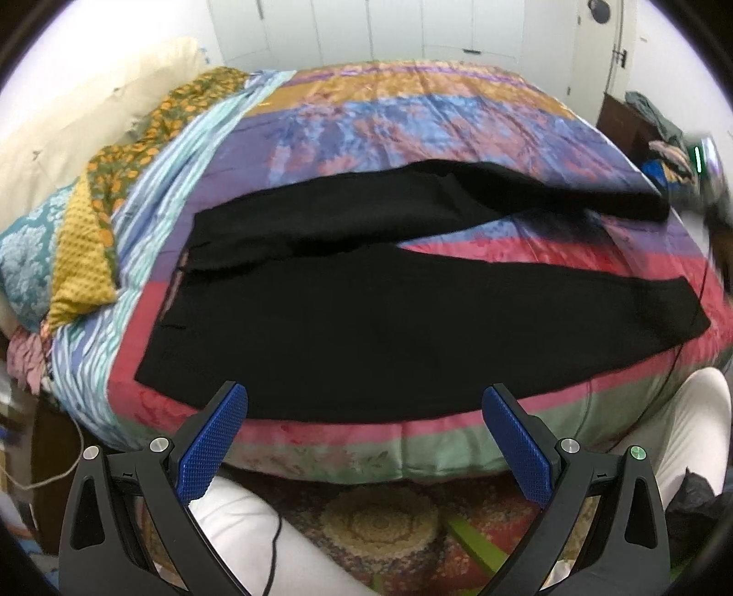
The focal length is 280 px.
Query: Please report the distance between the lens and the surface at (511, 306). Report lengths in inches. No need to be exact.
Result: 12 in.
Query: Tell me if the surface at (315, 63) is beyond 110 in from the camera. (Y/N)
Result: N.
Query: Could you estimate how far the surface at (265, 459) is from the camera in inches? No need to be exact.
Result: 10 in.
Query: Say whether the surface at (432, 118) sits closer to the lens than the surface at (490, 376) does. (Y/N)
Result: N.
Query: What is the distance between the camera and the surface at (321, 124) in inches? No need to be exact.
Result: 25 in.
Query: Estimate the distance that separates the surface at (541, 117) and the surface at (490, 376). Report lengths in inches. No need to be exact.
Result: 35 in.
